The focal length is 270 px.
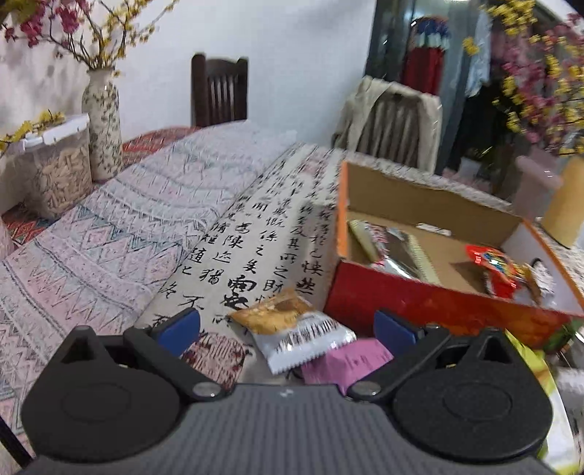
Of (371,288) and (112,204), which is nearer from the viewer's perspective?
(371,288)

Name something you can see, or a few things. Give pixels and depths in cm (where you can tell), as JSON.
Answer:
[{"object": "clear tub", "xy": [60, 172]}, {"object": "dark packet", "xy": [398, 252], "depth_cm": 26.5}, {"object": "patterned vase", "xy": [102, 121], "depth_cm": 32.8}, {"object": "pink packet", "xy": [347, 360], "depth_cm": 16.2}, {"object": "red packet", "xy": [496, 267], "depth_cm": 25.9}, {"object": "box", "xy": [438, 303], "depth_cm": 17.6}]

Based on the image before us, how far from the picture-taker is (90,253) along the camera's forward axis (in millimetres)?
232

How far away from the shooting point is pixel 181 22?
0.559 metres

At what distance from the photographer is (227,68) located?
2.908ft

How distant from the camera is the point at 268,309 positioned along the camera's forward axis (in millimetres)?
211

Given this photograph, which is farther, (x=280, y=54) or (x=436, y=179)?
(x=280, y=54)

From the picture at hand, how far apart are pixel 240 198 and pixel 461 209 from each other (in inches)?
12.99

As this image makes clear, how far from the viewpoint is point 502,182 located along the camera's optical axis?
2.669 meters

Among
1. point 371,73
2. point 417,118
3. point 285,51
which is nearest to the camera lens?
point 417,118

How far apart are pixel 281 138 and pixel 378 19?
5.537 ft

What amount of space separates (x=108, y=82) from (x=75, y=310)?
0.359 metres

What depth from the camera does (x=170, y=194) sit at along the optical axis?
0.345 metres

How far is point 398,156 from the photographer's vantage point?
1.302 meters

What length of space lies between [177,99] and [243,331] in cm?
77.3

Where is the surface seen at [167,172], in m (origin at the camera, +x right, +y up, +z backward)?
(-0.184, 0.107, -0.380)

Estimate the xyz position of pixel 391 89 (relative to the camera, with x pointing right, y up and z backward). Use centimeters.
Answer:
(52.5, 77.0, -115.1)

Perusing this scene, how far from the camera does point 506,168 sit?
8.564 ft
